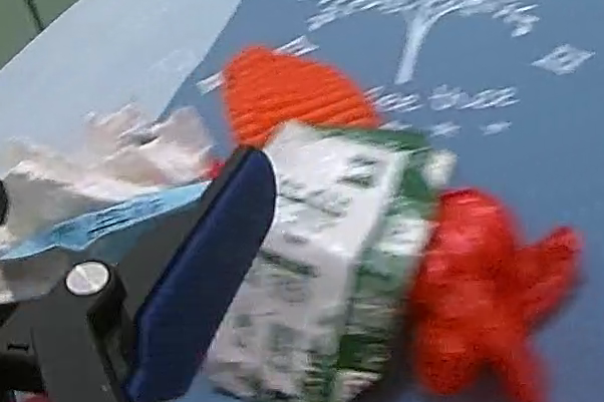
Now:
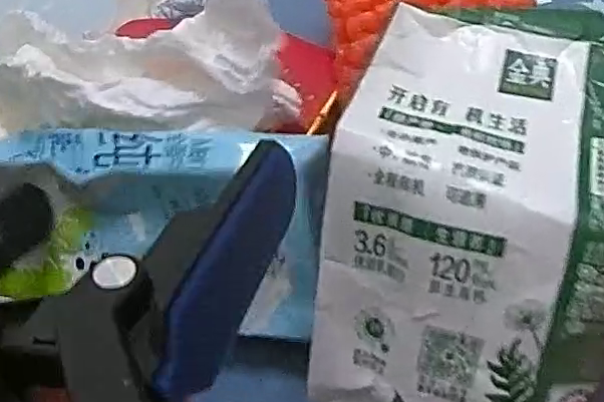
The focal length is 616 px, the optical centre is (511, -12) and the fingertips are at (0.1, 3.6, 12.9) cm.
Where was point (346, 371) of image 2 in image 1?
[226, 350]
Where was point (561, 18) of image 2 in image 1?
[389, 136]
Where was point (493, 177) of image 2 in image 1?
[315, 229]
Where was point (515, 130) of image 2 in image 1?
[342, 204]
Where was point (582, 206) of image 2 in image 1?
[367, 252]
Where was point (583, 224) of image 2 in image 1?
[365, 263]
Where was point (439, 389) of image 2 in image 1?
[276, 364]
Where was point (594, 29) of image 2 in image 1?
[412, 143]
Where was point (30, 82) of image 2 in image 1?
[32, 185]
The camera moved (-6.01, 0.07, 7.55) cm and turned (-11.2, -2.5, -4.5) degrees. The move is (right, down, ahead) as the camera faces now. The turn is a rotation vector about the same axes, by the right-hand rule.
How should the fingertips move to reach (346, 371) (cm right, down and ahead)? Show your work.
Match in image 1: (226, 350)
Lens distortion: too large to triangulate
Depth ≈ 12.3 cm
Right of the camera ≈ -3.9 cm
Down from the camera ≈ 9.2 cm
From the fingertips = (right, down, depth) - fingertips = (-3.9, 9.2, 12.3) - (0.1, 3.6, 12.9) = (-4.0, 5.6, -0.6) cm
Between the fingers? no
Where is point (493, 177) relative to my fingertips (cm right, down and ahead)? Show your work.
Match in image 1: (315, 229)
Lens distortion: too large to triangulate
Depth ≈ 12.5 cm
Right of the camera ≈ -0.4 cm
Down from the camera ≈ 4.0 cm
From the fingertips = (right, down, depth) - fingertips = (-0.4, 4.0, 12.5) - (0.1, 3.6, 12.9) = (-0.5, 0.4, -0.4) cm
Between the fingers? yes
